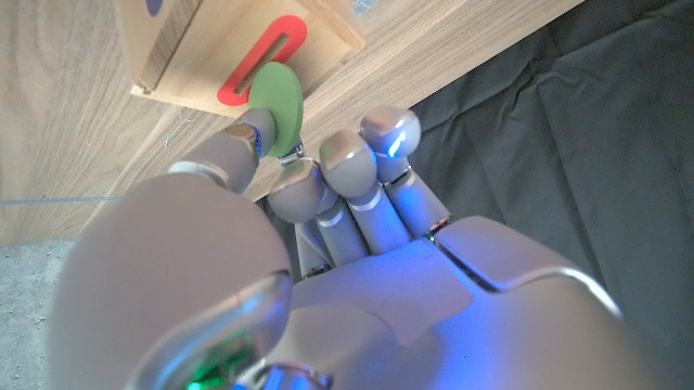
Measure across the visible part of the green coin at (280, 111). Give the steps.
True size: about 4.0 cm
Endpoints: (262, 66), (294, 144)
Size in pixels = sqrt((294 - 262)^2 + (144 - 66)^2) = 84 px
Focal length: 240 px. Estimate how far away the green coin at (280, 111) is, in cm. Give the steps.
Distance from the camera = focal length * true size / size in pixels = 240 * 4.0 / 84 = 11.4 cm
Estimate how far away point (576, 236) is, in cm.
38.2
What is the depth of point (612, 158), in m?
0.353
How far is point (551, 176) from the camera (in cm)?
38.9
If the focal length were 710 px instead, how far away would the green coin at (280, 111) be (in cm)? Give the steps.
Distance from the camera = focal length * true size / size in pixels = 710 * 4.0 / 84 = 33.8 cm
